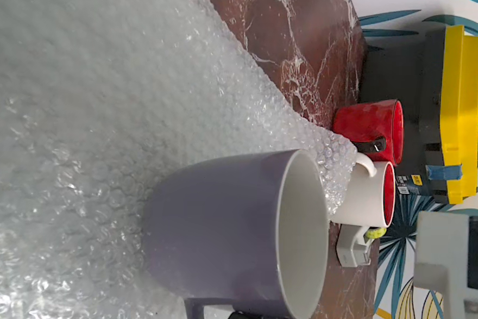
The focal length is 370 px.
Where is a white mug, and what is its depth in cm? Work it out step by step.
Pixel: (368, 206)
Edge pixels: (359, 225), (378, 162)
Span in pixels = √((378 − 359)² + (225 − 162)²) = 66 px
True span ≈ 8.4 cm
Distance = focal length × true span / span in pixels = 370 × 8.4 / 66 = 47.1 cm
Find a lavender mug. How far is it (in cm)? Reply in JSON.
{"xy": [234, 218], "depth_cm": 17.7}
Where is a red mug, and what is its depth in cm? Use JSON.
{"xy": [368, 123], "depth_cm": 50.3}
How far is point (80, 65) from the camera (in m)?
0.18
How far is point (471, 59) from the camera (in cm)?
56.2
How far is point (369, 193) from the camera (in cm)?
47.8
